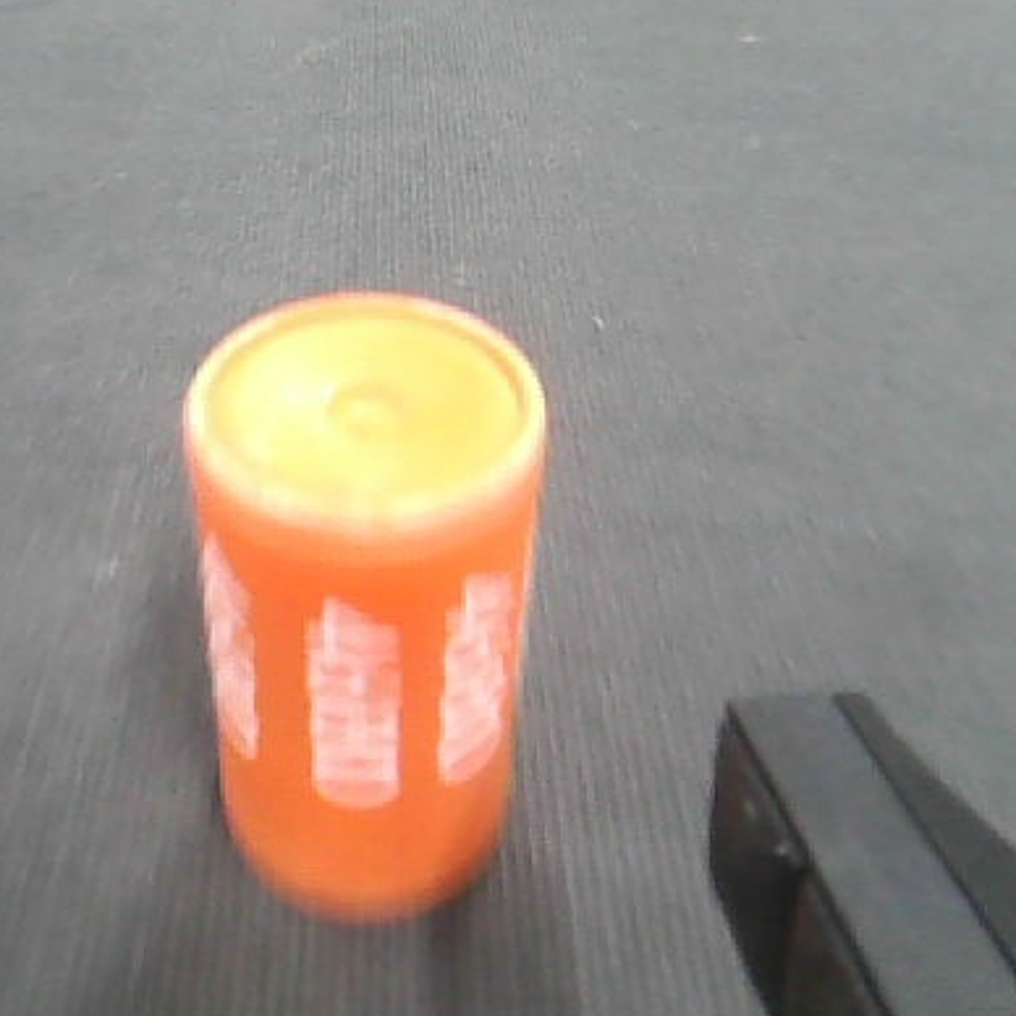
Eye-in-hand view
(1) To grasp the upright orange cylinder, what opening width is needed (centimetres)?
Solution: 4.1
